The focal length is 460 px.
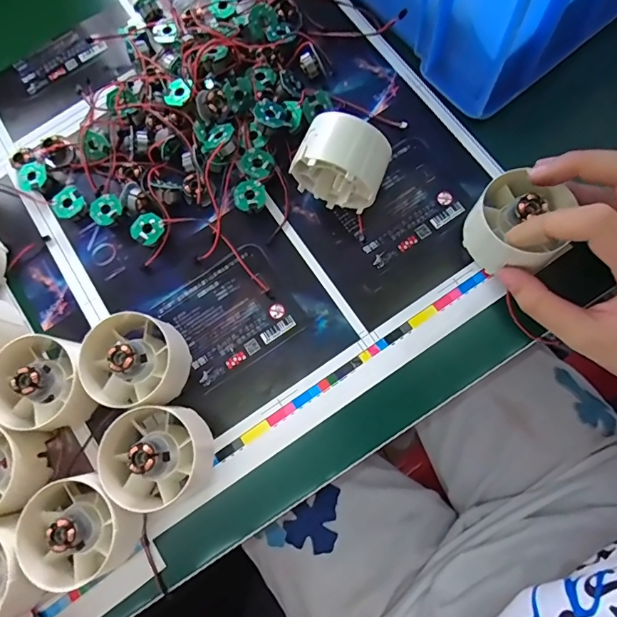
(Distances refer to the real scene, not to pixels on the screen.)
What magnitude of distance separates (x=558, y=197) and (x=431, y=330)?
101 mm

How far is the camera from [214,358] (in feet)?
0.922

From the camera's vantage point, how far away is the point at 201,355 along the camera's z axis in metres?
0.282

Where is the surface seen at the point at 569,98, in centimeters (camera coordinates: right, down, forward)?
(29.8, -23.9, 52.5)

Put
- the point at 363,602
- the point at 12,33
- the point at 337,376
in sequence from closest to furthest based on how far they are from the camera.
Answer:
the point at 337,376, the point at 363,602, the point at 12,33

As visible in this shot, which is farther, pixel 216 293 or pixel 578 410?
pixel 578 410

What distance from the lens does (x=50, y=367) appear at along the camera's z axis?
0.850 ft

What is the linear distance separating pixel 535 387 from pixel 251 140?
0.324m

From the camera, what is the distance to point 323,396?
0.270 m

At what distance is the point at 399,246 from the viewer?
286mm

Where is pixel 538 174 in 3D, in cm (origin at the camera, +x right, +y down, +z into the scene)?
(11.7, -6.8, 23.3)

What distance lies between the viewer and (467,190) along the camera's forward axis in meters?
0.290

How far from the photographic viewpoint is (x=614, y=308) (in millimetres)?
234

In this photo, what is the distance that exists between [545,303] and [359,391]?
0.368 feet

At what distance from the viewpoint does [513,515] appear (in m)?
0.382

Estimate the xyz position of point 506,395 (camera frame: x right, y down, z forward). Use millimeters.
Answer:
(179, 79, 416)

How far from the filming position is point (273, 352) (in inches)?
10.85

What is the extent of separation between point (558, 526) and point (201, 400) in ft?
0.971

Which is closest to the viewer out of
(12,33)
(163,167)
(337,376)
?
(337,376)

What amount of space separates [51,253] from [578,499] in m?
0.441

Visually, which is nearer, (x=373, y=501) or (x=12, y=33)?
(x=373, y=501)

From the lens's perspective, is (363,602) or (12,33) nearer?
(363,602)

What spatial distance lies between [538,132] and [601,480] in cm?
41.1
